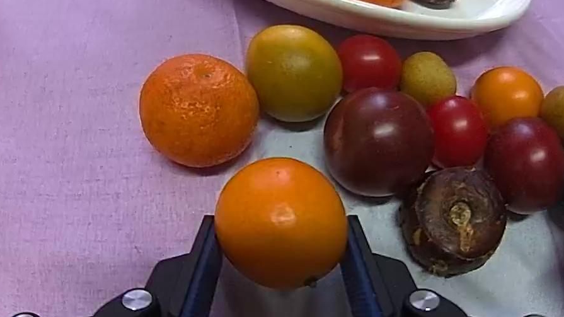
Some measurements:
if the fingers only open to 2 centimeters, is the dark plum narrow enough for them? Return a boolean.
False
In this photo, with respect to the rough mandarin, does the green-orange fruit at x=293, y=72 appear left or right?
Right.
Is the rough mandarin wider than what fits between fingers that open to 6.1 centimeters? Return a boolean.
False
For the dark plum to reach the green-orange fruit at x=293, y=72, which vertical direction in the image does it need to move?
Up.
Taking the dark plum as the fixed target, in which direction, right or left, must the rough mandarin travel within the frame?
Right.
